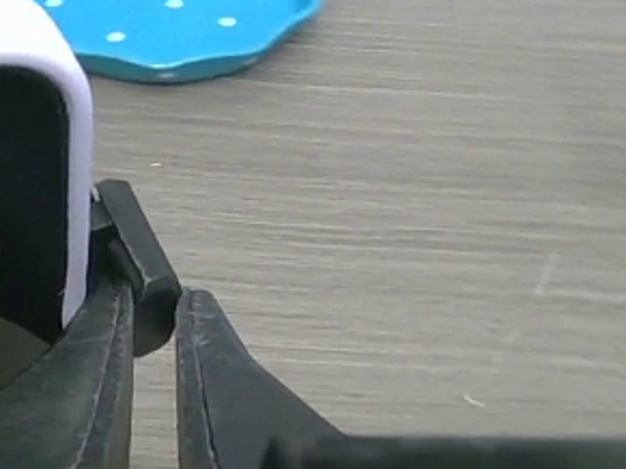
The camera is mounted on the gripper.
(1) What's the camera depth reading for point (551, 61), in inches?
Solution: 20.0
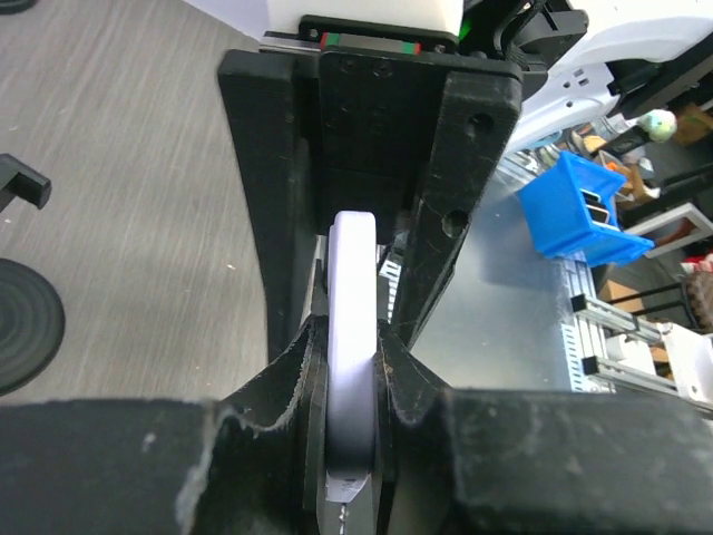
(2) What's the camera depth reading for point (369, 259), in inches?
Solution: 4.9
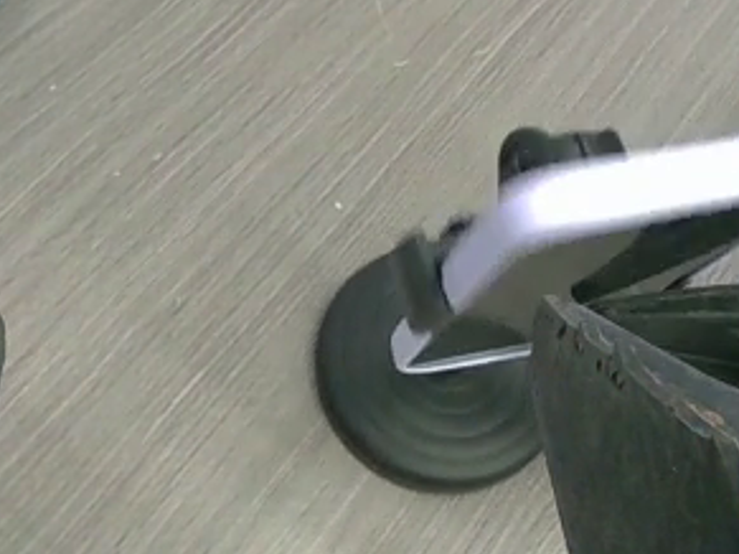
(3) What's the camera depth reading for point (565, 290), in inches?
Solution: 10.5
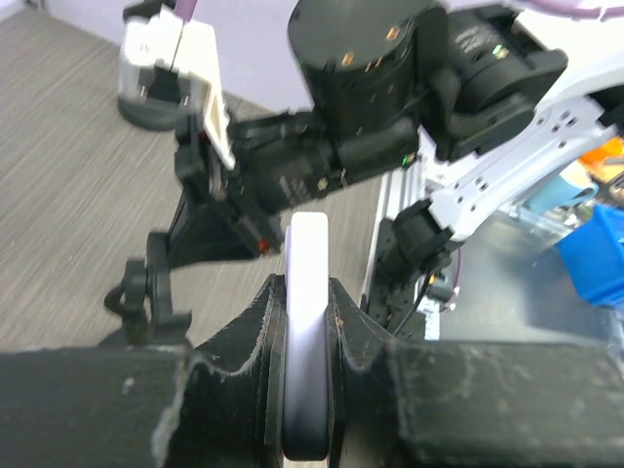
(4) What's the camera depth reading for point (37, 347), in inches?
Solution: 15.6
